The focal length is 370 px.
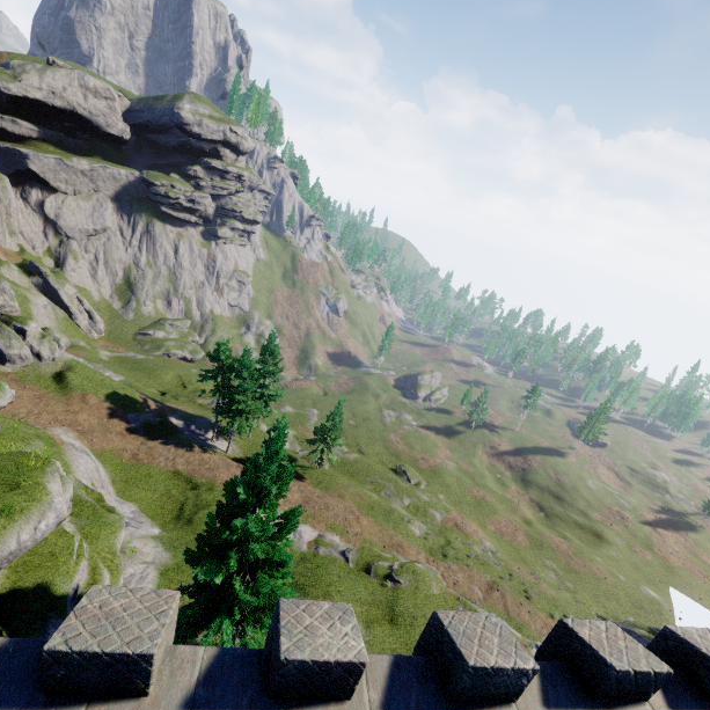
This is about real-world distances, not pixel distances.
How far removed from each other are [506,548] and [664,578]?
2632cm

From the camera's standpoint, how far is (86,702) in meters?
5.05

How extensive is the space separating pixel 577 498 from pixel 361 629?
199 ft

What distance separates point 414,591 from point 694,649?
23655 millimetres

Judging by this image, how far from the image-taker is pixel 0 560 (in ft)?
46.8

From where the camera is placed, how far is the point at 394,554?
3242 centimetres

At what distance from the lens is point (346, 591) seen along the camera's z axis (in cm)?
2600

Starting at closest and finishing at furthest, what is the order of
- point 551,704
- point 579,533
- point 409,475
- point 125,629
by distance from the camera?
1. point 125,629
2. point 551,704
3. point 409,475
4. point 579,533

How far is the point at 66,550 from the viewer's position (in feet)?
56.9

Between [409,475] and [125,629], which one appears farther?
[409,475]

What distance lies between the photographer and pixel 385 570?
2975 cm

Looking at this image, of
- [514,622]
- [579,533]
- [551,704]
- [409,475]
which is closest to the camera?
[551,704]

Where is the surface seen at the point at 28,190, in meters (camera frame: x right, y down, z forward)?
(-52.91, -26.59, 59.78)

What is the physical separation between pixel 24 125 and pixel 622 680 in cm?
8811

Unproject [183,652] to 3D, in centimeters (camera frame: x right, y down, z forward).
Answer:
(-271, 470, 586)

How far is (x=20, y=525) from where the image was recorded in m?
15.0

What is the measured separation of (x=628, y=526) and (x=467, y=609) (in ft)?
173

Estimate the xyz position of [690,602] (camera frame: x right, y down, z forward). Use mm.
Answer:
(45795, 33844, 50797)

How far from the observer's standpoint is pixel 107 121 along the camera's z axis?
62501mm

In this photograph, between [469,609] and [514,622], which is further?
[514,622]

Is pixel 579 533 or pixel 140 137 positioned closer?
pixel 579 533

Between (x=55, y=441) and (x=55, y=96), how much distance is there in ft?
206

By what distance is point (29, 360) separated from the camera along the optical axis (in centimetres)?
3597
